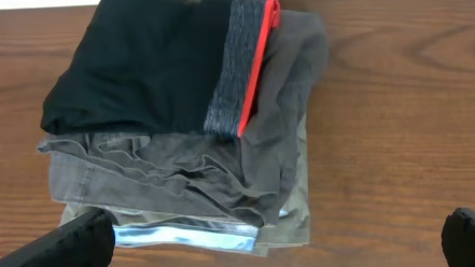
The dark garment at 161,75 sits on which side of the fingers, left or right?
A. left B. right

A

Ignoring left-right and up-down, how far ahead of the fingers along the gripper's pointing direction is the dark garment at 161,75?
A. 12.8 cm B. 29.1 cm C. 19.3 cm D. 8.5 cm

B

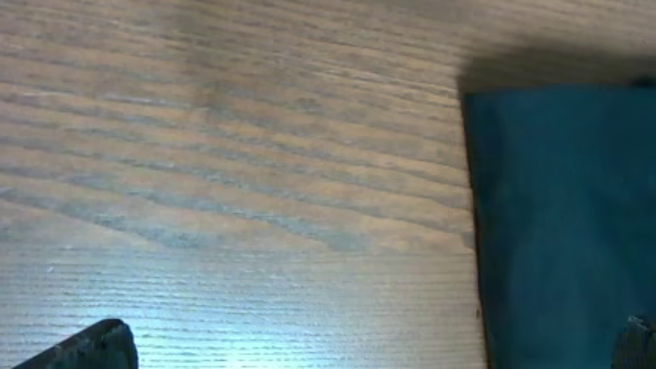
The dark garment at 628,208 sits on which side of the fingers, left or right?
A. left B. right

B

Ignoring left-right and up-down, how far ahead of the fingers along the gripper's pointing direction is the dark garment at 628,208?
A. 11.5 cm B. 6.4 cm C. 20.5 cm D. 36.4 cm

C

